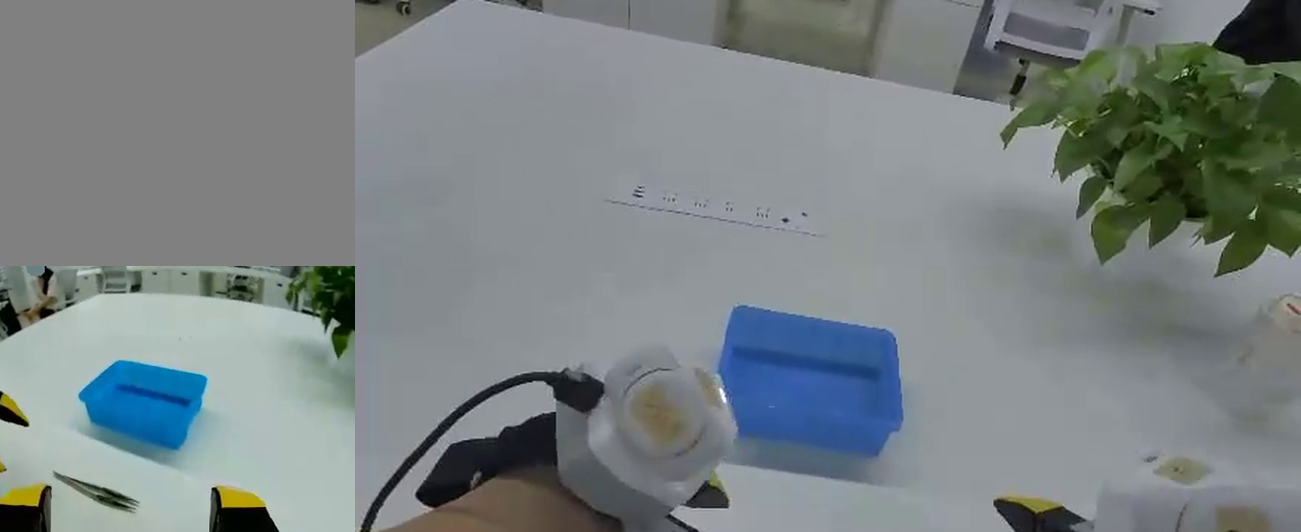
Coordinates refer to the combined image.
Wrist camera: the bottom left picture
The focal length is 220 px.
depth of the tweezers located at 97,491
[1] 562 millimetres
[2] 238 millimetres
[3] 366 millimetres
[2]
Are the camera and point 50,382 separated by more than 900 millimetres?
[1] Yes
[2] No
[2]
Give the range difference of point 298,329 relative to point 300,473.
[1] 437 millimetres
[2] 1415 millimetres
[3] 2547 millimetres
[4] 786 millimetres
[1]
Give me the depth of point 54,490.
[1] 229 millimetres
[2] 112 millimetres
[1]
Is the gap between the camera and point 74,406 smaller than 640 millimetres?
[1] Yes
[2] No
[1]
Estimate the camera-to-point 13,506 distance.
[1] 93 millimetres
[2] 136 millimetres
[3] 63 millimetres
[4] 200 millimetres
[3]
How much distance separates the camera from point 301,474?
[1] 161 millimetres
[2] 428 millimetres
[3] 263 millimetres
[3]
